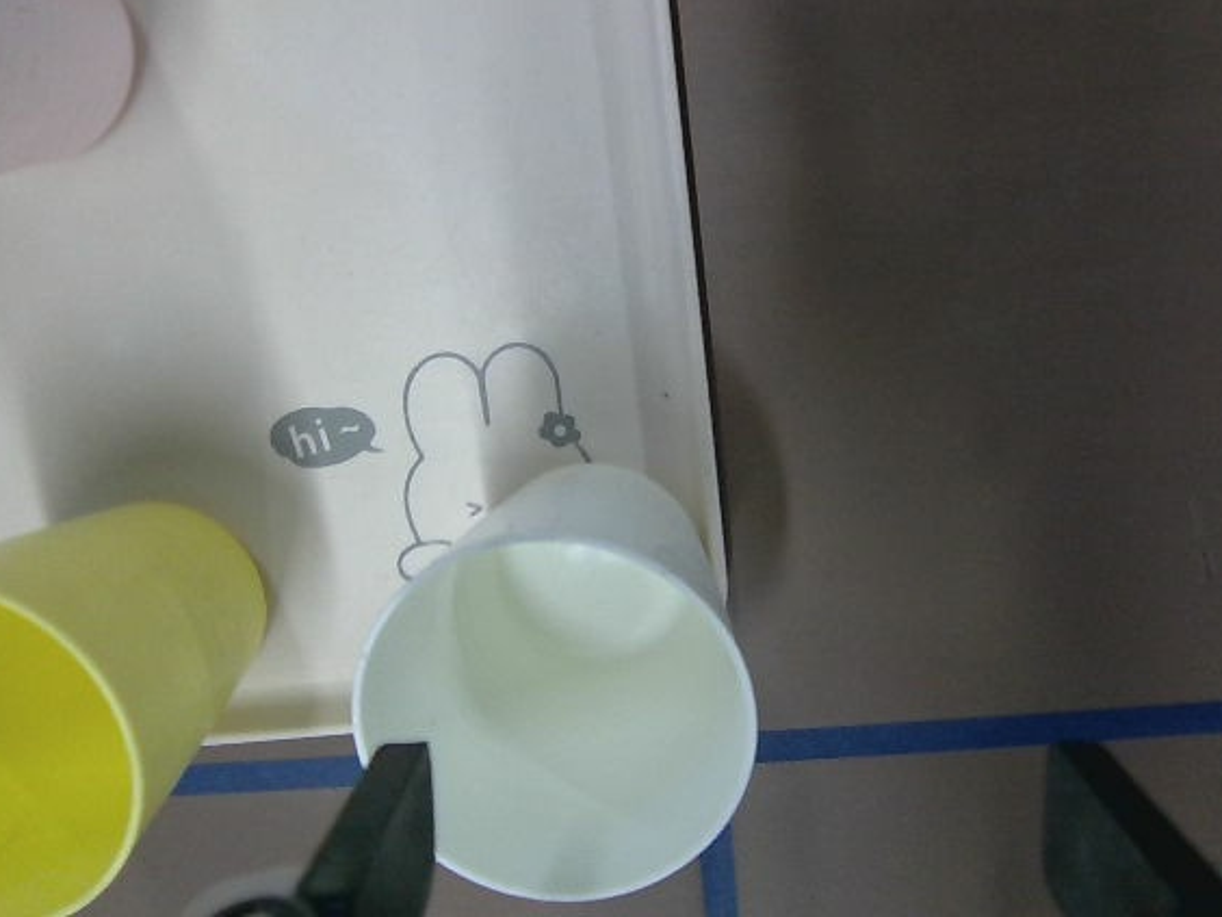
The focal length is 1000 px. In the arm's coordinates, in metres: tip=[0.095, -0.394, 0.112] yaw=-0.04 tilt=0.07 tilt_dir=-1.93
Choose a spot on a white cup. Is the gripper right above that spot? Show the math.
White cup: at (562, 657)
Spot straight below the gripper: (741, 679)
Error right in the image: about -0.046 m
Error up in the image: about -0.034 m (measured in the arm's xy plane; from this camera angle, the point appears above the landing spot)
Image right, in the arm's axes = (cos(yaw), sin(yaw)) = (cos(-0.04), sin(-0.04)) = (0.999, -0.040)
Image up, in the arm's axes = (-sin(yaw), cos(yaw)) = (0.040, 0.999)
Move = error right * image right + error up * image up = -0.046 * (0.999, -0.040) + (-0.034) * (0.040, 0.999) = (-0.047, -0.032) m
Target = tip + move = (0.095, -0.394) + (-0.047, -0.032) = (0.048, -0.426) m
Distance to move = sqrt((-0.047)^2 + (-0.032)^2) = 0.057 m
Lined up (within 0.02 m)? 0.057 >= 0.02, so no
